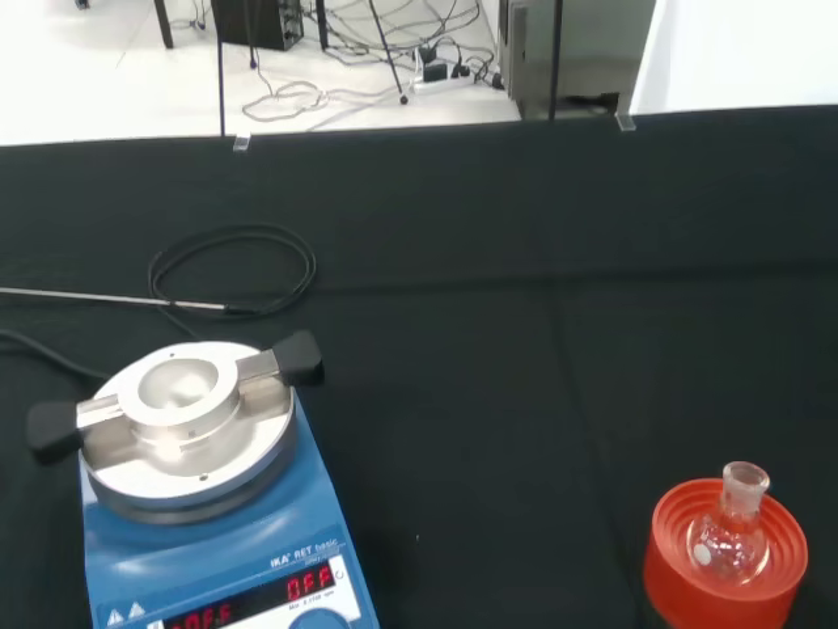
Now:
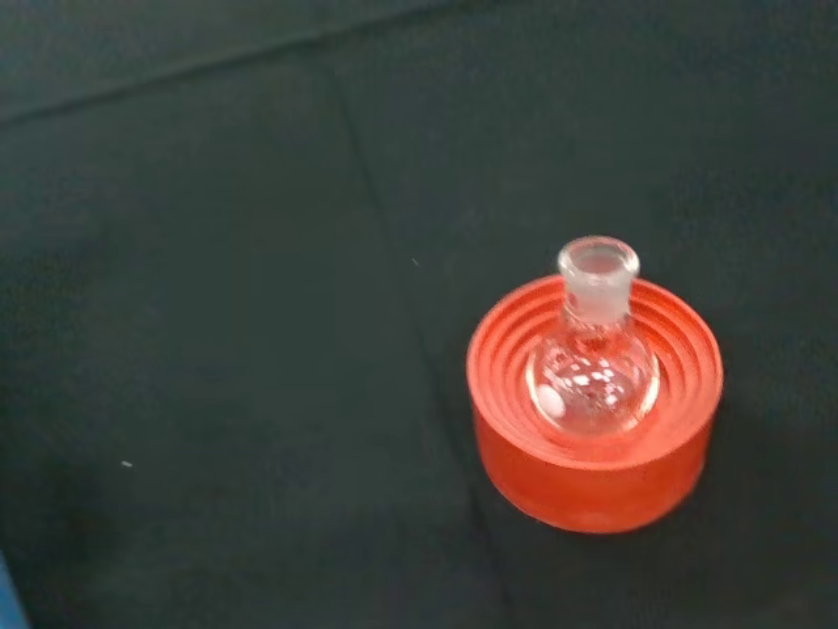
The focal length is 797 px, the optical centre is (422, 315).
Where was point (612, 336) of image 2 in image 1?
[745, 523]
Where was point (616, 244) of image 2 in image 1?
[758, 469]
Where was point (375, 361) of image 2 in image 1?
[575, 507]
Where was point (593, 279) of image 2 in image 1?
[742, 486]
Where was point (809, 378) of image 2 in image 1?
out of view
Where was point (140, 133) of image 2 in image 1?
[418, 320]
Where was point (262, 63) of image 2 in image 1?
[501, 288]
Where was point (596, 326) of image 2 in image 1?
[737, 515]
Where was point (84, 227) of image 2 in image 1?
[383, 378]
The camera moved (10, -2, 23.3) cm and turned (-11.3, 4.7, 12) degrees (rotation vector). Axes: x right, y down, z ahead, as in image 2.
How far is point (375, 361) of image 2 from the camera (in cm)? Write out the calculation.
Match in image 1: (575, 507)
Lens distortion: small
With the camera's turn undone = (575, 507) rotated by (11.3, -4.7, -12) degrees = (525, 318)
Shift in x = 525 - 375 = 150 px
Pixels from centre = 525 - 422 = 103 px
Depth = (focal length * move right - pixels from centre * move ahead) / shift = (797 * 10 - 103 * 23.3) / 150 = (7970 - 2399.9) / 150 = 5570.1 / 150 = 37.1 cm
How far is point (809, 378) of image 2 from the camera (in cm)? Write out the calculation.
Match in image 1: out of view, so can't triangulate
Depth ≈ 34.9 cm
